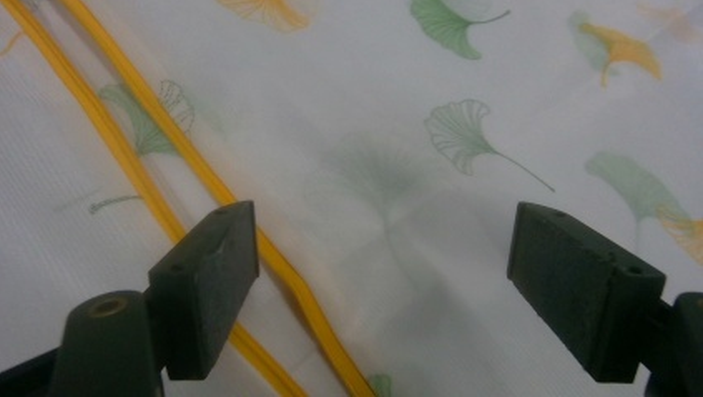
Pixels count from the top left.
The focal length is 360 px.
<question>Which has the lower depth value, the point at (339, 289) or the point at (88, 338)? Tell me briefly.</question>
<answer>The nearer one is the point at (88, 338).</answer>
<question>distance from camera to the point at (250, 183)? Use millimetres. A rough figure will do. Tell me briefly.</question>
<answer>Around 129 millimetres.</answer>
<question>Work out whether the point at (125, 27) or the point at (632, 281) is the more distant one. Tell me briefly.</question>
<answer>the point at (125, 27)</answer>
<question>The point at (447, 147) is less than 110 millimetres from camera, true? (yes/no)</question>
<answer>no</answer>
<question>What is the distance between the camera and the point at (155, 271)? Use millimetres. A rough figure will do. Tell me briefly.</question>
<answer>The camera is 63 millimetres from the point at (155, 271).</answer>
